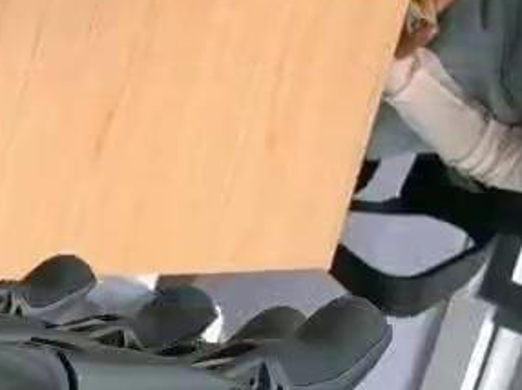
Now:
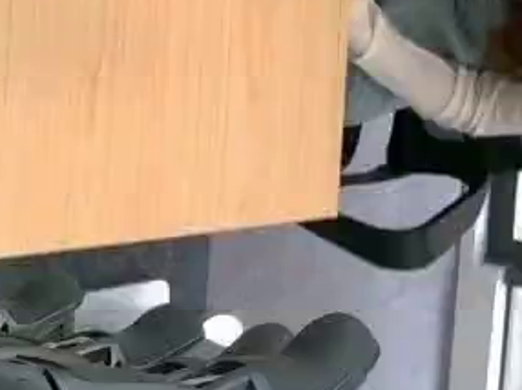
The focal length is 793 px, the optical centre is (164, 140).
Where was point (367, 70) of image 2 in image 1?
[398, 110]
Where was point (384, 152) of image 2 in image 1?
[398, 188]
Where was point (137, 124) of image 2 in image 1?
[145, 162]
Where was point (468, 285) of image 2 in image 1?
[452, 325]
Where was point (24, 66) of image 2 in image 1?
[40, 96]
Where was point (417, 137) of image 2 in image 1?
[434, 180]
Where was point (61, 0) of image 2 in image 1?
[91, 34]
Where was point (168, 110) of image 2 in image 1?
[180, 151]
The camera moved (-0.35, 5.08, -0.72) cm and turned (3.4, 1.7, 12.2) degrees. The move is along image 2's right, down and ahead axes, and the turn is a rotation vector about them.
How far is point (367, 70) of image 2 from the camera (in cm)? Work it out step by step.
Same point in image 1: (398, 110)
Lens distortion: small
Corrected for the turn = (398, 110) rotated by (-3.4, -1.7, -12.2) degrees = (366, 111)
Disparity in y = 111 - 70 = 41 px
Pixels from centre = 111 - 140 = -29 px
Depth = (focal length * move down - pixels from centre * move ahead) / disparity = (793 * 5.08 - (-29) * (-0.72)) / 41 = (4028.44 - 20.88) / 41 = 4007.56 / 41 = 97.7 cm
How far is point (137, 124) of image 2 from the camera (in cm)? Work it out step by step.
Same point in image 1: (145, 162)
Lens distortion: small
Corrected for the turn = (145, 162) rotated by (-3.4, -1.7, -12.2) degrees = (132, 215)
Disparity in y = 215 - 124 = 91 px
Pixels from centre = 215 - 140 = 75 px
Depth = (focal length * move down - pixels from centre * move ahead) / disparity = (793 * 5.08 - 75 * (-0.72)) / 91 = (4028.44 - (-54)) / 91 = 4082.44 / 91 = 44.9 cm
